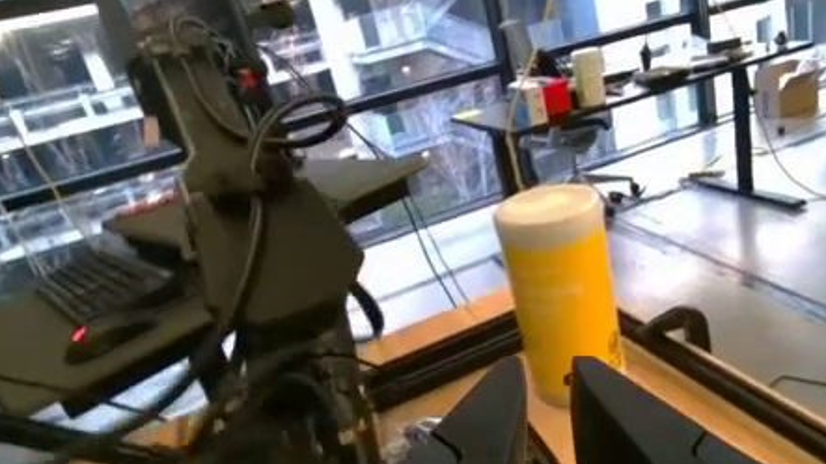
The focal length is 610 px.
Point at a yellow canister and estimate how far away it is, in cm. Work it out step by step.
Location: (550, 226)
Edge pixels: (515, 305), (612, 282)
Size in pixels = √((612 − 515)² + (305 − 282)²) = 100 px
Physical size ≈ 9.9 cm
Depth = focal length × physical size / size in pixels = 610 × 9.9 / 100 = 60.4 cm
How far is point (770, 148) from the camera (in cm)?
381.5
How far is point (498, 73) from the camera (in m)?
3.753
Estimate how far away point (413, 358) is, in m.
0.767
